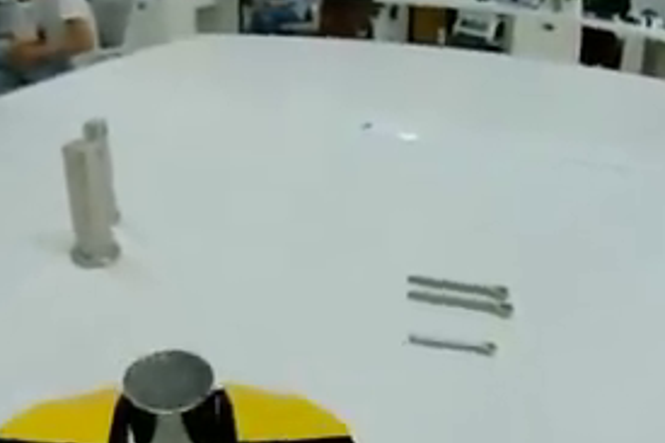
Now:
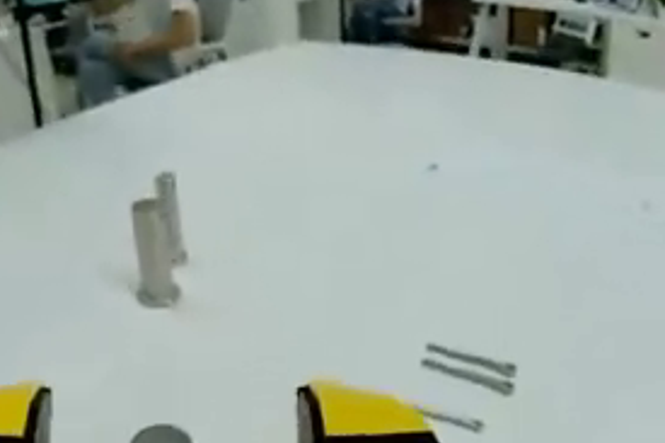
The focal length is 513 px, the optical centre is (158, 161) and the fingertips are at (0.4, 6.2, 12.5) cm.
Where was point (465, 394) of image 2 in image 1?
[461, 320]
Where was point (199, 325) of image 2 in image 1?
[144, 283]
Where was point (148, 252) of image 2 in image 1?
[83, 207]
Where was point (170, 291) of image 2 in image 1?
[108, 249]
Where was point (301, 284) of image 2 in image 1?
[251, 236]
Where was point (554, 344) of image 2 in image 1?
[536, 269]
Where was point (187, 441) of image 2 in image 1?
[206, 371]
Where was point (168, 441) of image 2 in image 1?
[178, 373]
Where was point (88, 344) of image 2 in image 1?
[22, 313]
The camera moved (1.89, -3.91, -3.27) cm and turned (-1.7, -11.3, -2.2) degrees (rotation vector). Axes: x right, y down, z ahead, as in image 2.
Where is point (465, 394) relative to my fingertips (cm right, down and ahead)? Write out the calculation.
In image 1: (461, 320)
Lens distortion: too large to triangulate
Depth by eye ≈ 19.6 cm
Right of the camera ≈ 14.7 cm
Down from the camera ≈ 11.2 cm
Offset = (right, down, depth) − fingertips = (14.7, 11.2, 19.6) − (0.4, 6.2, 12.5) = (14.3, 5.0, 7.1) cm
If I closed now, would that point be between the fingertips? no
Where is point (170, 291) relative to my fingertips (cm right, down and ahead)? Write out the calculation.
In image 1: (108, 249)
Lens distortion: small
Corrected for the turn = (108, 249) rotated by (1.7, 11.3, 2.2) degrees = (206, 233)
Disparity in y = 233 − 291 = -58 px
Pixels from centre = 233 − 161 = 72 px
Depth = (focal length × move down − pixels from centre × move ahead) ÷ disparity = (513 × (-3.91) − 72 × (-3.27)) ÷ (-58) = (-2005.83 − (-235.44)) ÷ (-58) = -1770.39 ÷ (-58) = 30.5 cm
Right of the camera = (x − centre x) × depth ÷ focal length = (170 − 158) × 30.5 ÷ 513 = 0.7 cm
Down from the camera = (y − centre y) × depth ÷ focal length = (291 − 161) × 30.5 ÷ 513 = 7.7 cm
Offset = (right, down, depth) − fingertips = (0.7, 7.7, 30.5) − (0.4, 6.2, 12.5) = (0.3, 1.5, 18.0) cm
If I closed now, would that point be between the fingertips? no
